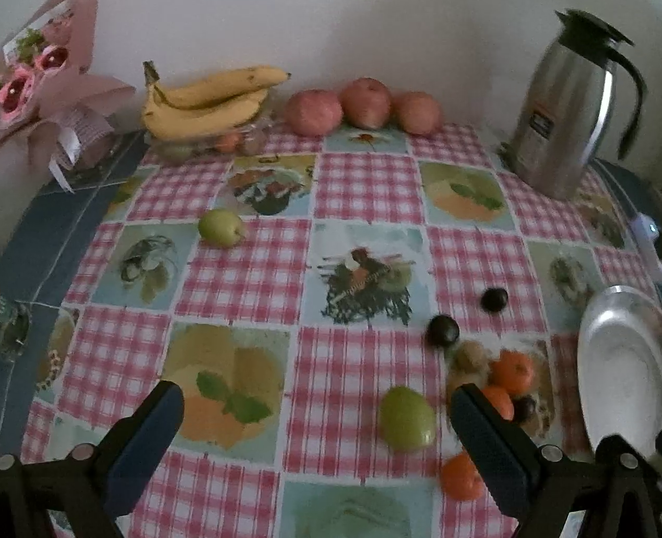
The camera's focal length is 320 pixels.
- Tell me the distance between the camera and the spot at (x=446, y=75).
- 16.3 inches
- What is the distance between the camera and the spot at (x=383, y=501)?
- 7.4 inches
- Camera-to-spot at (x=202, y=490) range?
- 7.4 inches
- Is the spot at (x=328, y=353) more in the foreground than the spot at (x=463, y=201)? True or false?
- true
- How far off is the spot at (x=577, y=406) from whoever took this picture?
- 8.6 inches
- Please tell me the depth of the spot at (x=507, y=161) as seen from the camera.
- 16.5 inches
